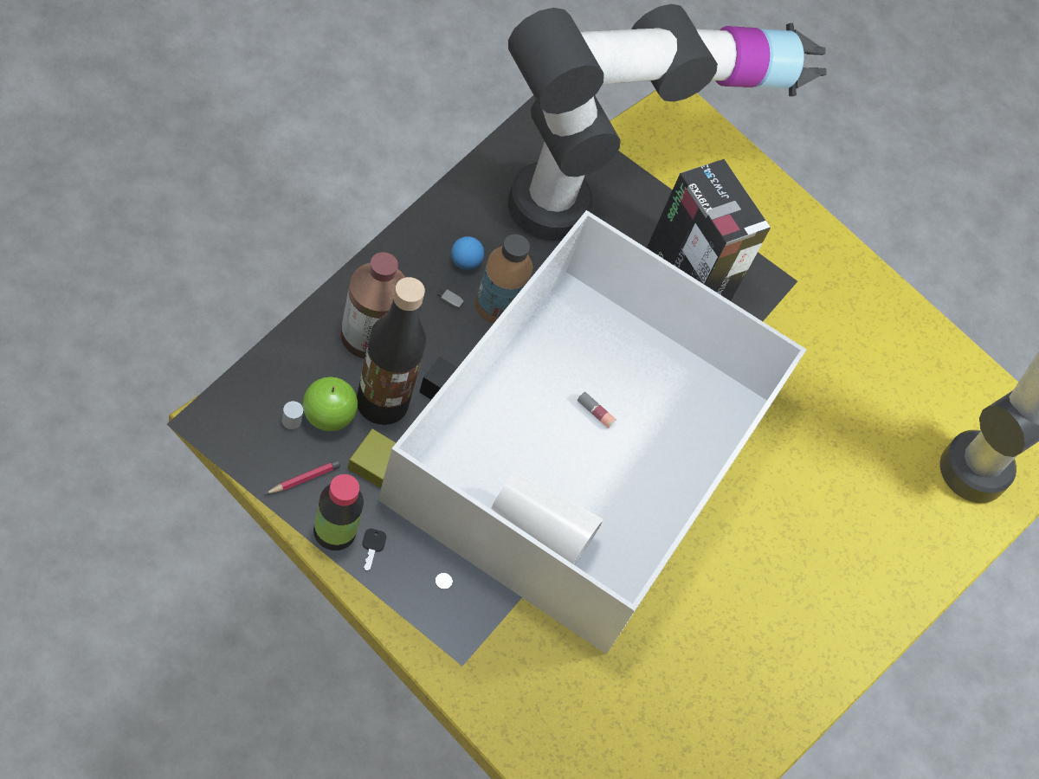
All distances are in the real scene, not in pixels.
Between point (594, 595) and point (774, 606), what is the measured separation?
256 mm

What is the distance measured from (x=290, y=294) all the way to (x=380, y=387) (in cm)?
127.5

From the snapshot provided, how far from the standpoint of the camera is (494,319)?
1.970m

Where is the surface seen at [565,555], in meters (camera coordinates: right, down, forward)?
(0.050, 0.177, 1.783)

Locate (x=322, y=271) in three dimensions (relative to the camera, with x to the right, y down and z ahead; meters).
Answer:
(-0.364, -0.219, 3.085)

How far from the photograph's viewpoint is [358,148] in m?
3.245

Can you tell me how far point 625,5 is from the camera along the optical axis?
11.743ft

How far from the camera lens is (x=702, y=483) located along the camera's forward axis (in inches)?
75.47

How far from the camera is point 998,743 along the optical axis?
112.72 inches

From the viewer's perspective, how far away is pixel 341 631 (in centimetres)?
273.5

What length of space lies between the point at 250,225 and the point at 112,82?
0.416 meters

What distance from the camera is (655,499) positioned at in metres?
1.894

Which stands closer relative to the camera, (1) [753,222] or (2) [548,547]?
(2) [548,547]

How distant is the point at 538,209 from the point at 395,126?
1.322 m

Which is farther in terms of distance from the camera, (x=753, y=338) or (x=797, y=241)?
(x=797, y=241)

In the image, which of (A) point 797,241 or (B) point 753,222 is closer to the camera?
(B) point 753,222

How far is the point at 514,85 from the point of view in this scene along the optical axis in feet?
11.170
